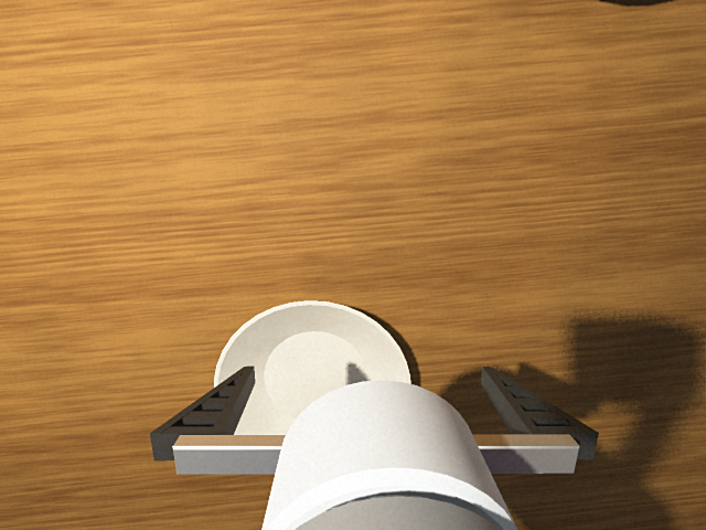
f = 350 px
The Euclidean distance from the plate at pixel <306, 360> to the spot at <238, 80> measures 7.9 inches.
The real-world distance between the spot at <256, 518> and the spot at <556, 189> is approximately 14.3 inches.
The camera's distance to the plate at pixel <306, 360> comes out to 10.5 inches.
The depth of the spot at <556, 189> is 9.6 inches.
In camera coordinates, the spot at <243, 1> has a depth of 8.3 inches.
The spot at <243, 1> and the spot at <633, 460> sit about 18.2 inches from each other.
